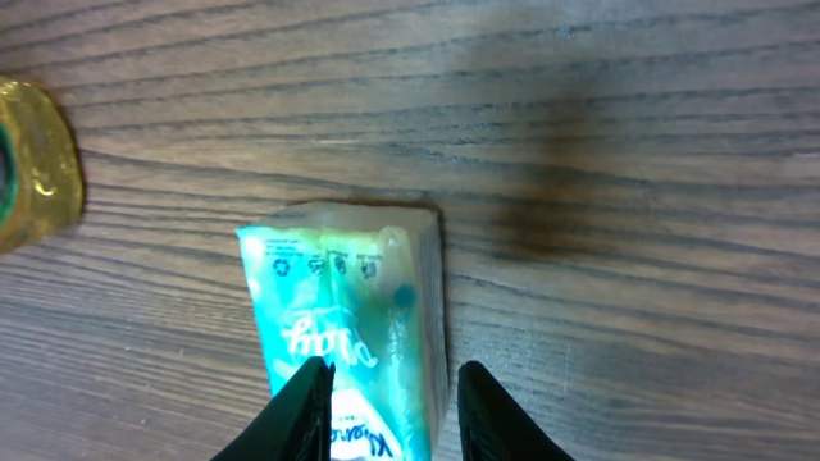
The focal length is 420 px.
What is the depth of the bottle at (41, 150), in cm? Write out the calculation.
True size ≈ 5.0 cm
Opposite edges: (41, 91), (41, 237)
Apparent size = 237 - 91 = 146 px
Depth = focal length * true size / apparent size = 420 * 5.0 / 146 = 14.4 cm
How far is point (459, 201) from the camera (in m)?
0.117
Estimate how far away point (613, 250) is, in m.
0.111
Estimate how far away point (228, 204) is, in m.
0.137
